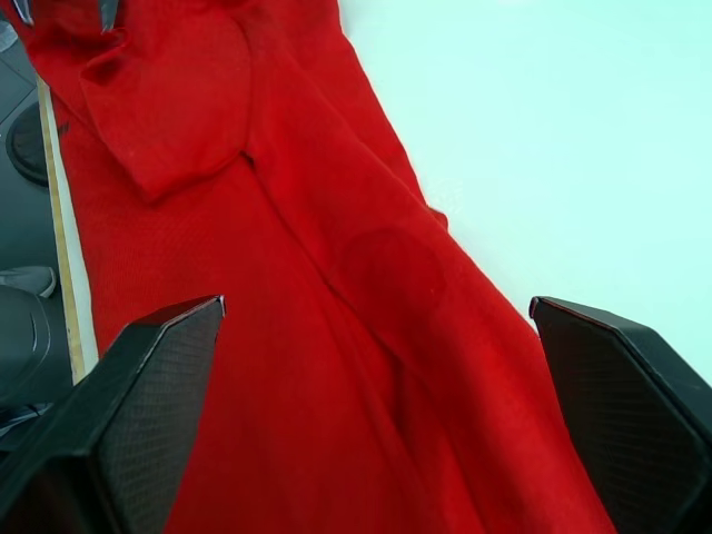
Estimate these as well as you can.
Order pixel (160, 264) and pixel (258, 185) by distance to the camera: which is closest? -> pixel (160, 264)
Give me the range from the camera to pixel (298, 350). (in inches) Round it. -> 6 inches
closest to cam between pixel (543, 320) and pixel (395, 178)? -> pixel (543, 320)
